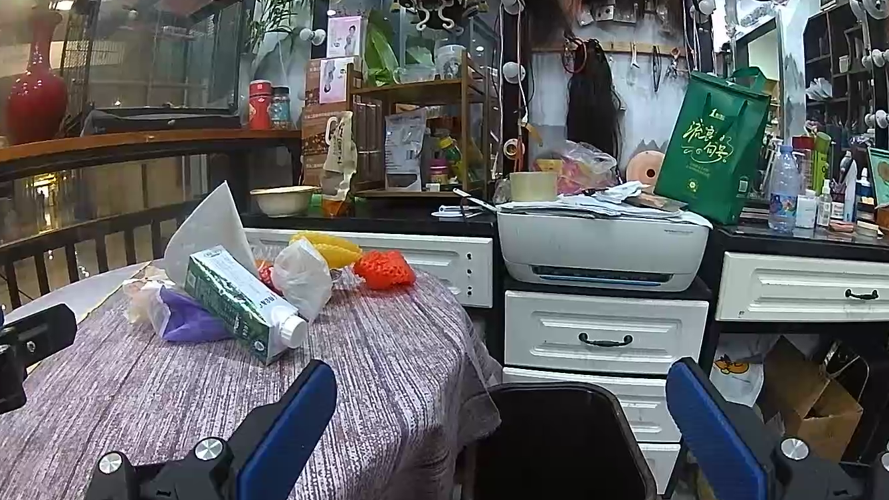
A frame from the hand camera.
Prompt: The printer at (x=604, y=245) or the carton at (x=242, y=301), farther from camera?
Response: It's the printer.

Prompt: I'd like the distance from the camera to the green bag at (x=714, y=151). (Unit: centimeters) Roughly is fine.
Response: Its depth is about 77 cm.

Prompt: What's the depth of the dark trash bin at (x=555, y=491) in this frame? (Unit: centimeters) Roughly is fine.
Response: The depth is 62 cm.

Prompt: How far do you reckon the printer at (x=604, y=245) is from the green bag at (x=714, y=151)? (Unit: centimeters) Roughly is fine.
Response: It's about 33 cm.

